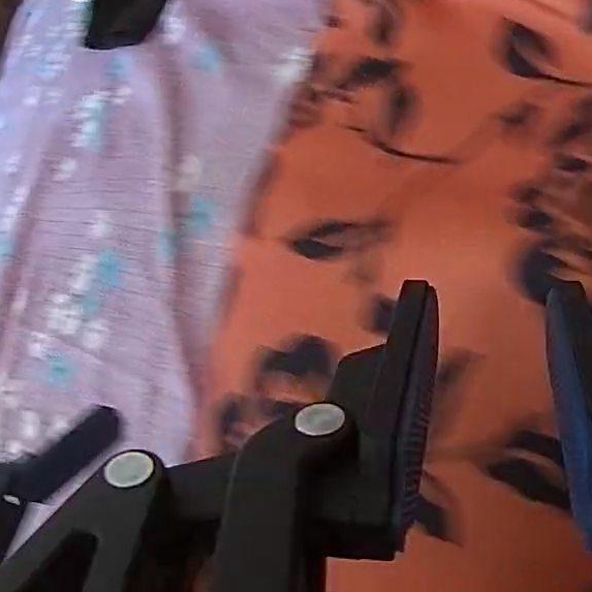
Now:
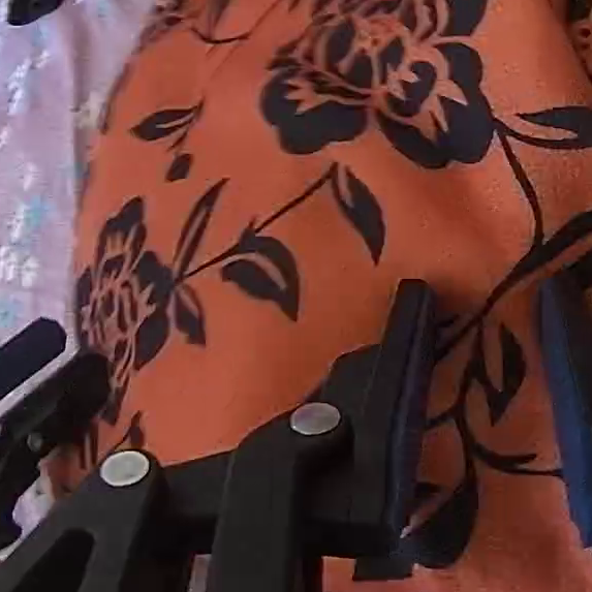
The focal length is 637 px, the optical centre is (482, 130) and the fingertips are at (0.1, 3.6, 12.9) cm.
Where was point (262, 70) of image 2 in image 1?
[503, 223]
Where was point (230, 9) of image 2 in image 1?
[415, 119]
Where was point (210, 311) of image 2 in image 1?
[465, 507]
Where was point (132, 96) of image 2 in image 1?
[282, 195]
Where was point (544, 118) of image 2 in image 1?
out of view
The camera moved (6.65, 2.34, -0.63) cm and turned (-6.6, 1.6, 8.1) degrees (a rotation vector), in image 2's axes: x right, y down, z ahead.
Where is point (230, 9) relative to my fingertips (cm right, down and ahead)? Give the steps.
Same point in image 1: (415, 119)
Lens distortion: too large to triangulate
Depth ≈ 21.5 cm
Right of the camera ≈ -9.1 cm
Down from the camera ≈ -4.4 cm
From the fingertips = (right, down, depth) - fingertips = (-9.1, -4.4, 21.5) - (0.1, 3.6, 12.9) = (-9.2, -8.0, 8.6) cm
Between the fingers? no
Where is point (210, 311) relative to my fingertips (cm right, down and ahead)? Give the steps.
Same point in image 1: (465, 507)
Lens distortion: too large to triangulate
Depth ≈ 13.2 cm
Right of the camera ≈ -6.2 cm
Down from the camera ≈ 4.1 cm
From the fingertips = (right, down, depth) - fingertips = (-6.2, 4.1, 13.2) - (0.1, 3.6, 12.9) = (-6.3, 0.5, 0.3) cm
Between the fingers? no
